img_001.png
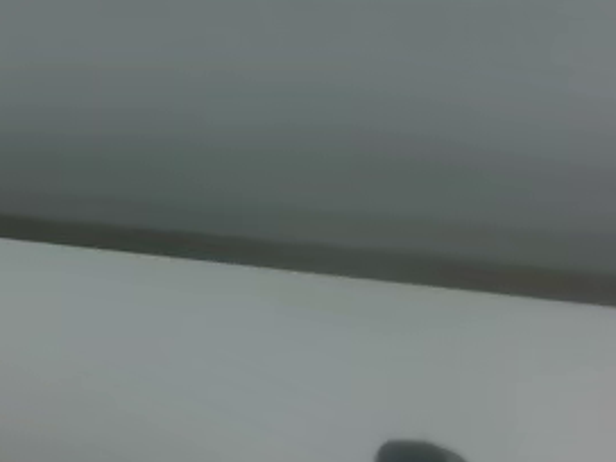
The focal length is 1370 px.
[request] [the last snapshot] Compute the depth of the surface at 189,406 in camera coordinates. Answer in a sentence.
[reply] Relative to the camera, the surface at 189,406 sits at a depth of 71 centimeters.
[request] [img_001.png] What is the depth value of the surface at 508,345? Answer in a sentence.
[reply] From the lens, the surface at 508,345 is about 70 centimeters away.
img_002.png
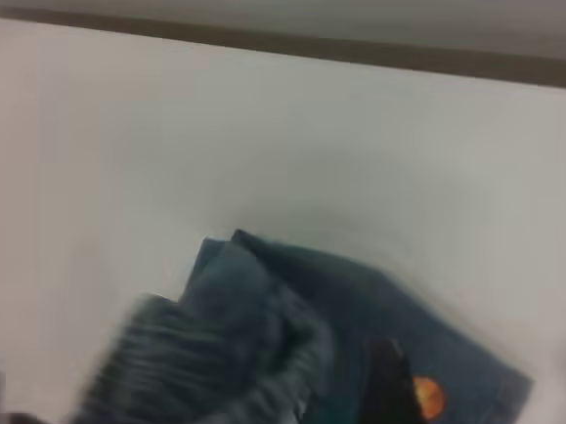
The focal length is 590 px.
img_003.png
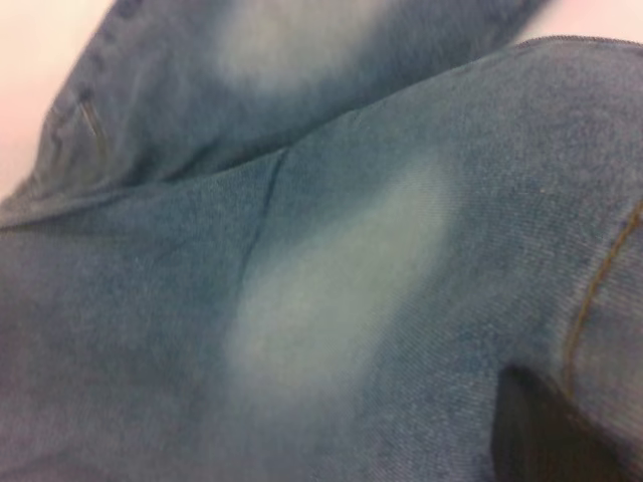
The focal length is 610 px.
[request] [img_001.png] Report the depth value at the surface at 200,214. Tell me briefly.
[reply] The surface at 200,214 is at a depth of 87 centimeters.
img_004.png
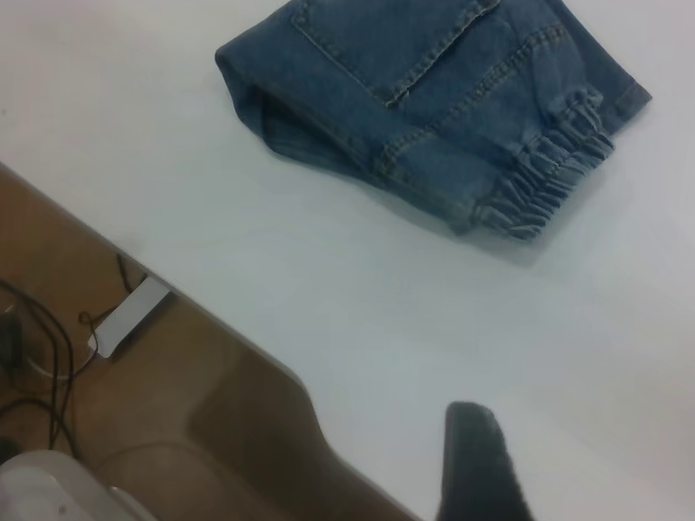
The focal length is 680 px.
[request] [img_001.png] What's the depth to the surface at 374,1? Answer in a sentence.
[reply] The camera sees the surface at 374,1 at a depth of 66 centimeters.
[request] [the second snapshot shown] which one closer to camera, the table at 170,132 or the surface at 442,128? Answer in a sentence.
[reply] Between the table at 170,132 and the surface at 442,128, the one more in the foreground is the surface at 442,128.
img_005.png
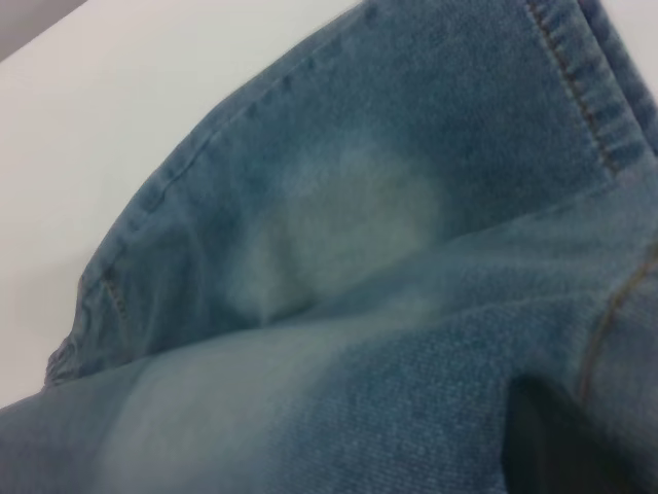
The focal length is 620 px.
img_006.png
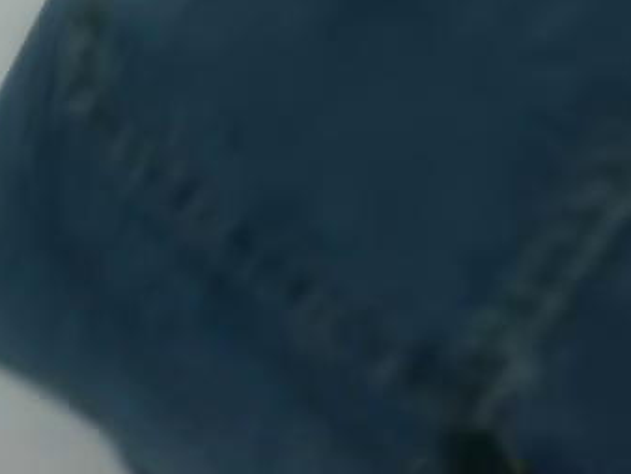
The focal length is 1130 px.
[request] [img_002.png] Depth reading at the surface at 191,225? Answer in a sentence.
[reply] Measured from the camera, the surface at 191,225 is 54 centimeters away.
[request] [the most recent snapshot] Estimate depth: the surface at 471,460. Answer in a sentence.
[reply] The surface at 471,460 appears at a camera distance of 12 centimeters.
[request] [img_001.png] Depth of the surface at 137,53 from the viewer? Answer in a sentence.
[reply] The camera sees the surface at 137,53 at a depth of 74 centimeters.
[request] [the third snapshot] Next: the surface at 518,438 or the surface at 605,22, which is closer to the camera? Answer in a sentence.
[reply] Looking at the surface at 518,438 and the surface at 605,22, the camera sits closer to the surface at 518,438.
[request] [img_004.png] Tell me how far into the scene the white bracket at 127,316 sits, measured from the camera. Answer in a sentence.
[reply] Measured from the camera, the white bracket at 127,316 is 145 centimeters away.
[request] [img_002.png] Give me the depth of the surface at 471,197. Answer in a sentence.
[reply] The photo places the surface at 471,197 at a depth of 44 centimeters.
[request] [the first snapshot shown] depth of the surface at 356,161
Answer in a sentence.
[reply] Seen from the camera, the surface at 356,161 lies at a depth of 78 centimeters.
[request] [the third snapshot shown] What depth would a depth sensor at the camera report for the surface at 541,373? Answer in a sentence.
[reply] Relative to the camera, the surface at 541,373 sits at a depth of 11 centimeters.
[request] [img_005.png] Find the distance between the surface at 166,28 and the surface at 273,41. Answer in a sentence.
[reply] From the surface at 166,28 to the surface at 273,41 it is 11 centimeters.
